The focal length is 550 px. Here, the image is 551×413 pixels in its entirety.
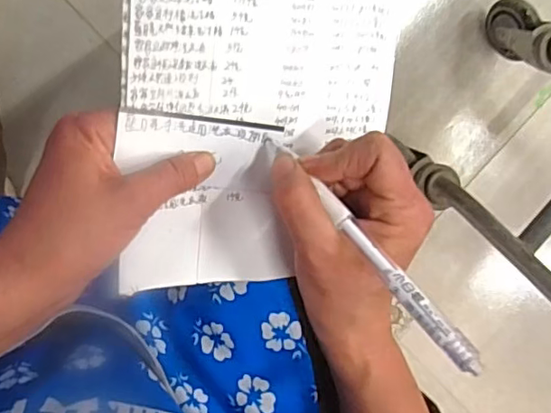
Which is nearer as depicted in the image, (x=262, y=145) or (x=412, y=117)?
(x=262, y=145)

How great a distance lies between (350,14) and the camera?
30.8cm

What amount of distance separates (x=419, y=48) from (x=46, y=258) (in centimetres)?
75.2

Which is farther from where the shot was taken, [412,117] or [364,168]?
[412,117]

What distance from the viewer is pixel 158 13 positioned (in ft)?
0.86

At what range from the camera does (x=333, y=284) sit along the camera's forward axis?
0.28 m

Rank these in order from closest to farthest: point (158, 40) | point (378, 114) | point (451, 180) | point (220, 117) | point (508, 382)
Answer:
point (158, 40), point (220, 117), point (378, 114), point (451, 180), point (508, 382)

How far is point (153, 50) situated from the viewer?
0.872 feet

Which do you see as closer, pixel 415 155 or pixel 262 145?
pixel 262 145

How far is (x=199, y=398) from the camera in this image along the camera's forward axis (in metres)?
0.35

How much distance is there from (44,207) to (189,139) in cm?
8.5

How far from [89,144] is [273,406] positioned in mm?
186

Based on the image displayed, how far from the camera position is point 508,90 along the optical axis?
2.970 ft

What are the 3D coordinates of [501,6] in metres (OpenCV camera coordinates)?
(0.331, -0.298, 0.829)

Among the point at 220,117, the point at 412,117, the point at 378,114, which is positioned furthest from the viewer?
the point at 412,117

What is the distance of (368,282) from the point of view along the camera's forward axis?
28.3 centimetres

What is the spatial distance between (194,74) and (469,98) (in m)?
0.71

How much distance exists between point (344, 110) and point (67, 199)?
0.541 feet

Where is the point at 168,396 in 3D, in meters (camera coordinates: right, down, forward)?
(-0.064, 0.108, 0.335)

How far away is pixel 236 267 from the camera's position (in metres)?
0.32

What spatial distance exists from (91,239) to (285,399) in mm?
168

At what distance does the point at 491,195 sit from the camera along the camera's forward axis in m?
0.92

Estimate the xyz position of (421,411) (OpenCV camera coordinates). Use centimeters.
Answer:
(7.6, 10.7, 33.1)
